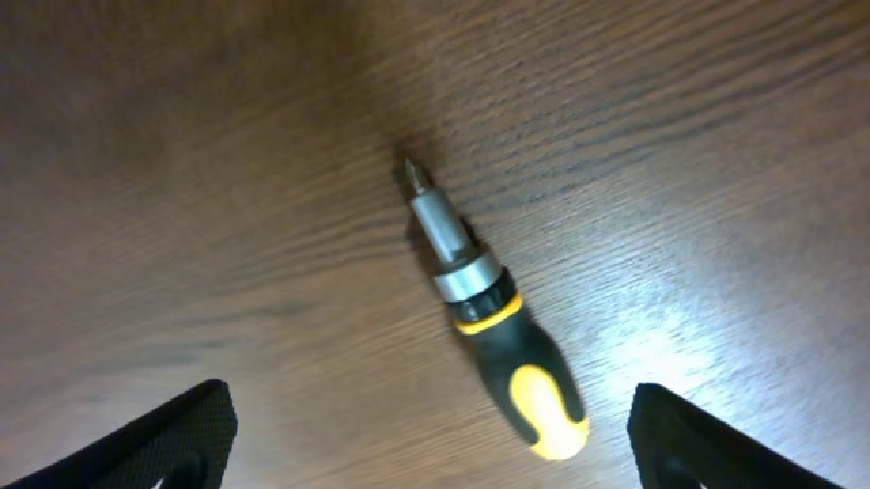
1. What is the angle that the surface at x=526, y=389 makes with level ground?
3°
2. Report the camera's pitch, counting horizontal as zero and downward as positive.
72°
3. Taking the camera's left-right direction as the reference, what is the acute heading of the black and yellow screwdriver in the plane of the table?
58°
